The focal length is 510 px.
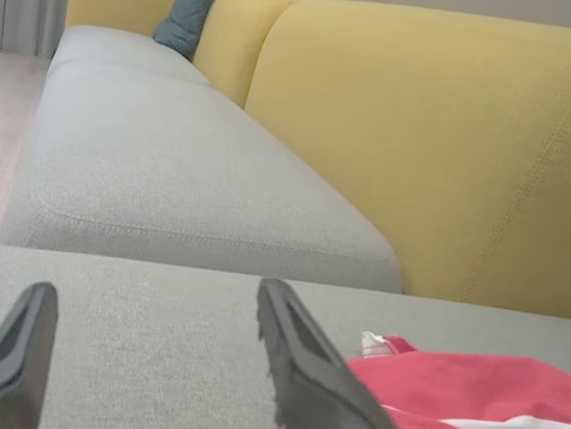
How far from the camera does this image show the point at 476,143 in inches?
30.83

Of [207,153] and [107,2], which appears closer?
[207,153]

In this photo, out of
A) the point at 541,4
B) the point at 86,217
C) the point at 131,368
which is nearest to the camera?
the point at 131,368

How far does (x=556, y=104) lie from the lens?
0.713m

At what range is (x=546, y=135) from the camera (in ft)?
2.347

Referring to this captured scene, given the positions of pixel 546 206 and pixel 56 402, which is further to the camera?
pixel 546 206

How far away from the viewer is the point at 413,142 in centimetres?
90.4

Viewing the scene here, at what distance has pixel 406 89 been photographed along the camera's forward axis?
3.125 ft

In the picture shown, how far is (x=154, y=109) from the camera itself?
3.363 ft

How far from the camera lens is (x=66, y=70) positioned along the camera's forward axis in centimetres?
135.0

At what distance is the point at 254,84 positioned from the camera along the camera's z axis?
5.388 ft

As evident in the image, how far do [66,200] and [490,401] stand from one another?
1.634 feet

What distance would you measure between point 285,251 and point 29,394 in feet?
2.044

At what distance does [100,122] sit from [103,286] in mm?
548

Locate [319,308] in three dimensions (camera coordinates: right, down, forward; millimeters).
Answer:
(30, 85, 475)

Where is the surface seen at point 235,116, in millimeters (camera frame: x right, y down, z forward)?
(-126, -245, 1296)

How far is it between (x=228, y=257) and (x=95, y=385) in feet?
1.244
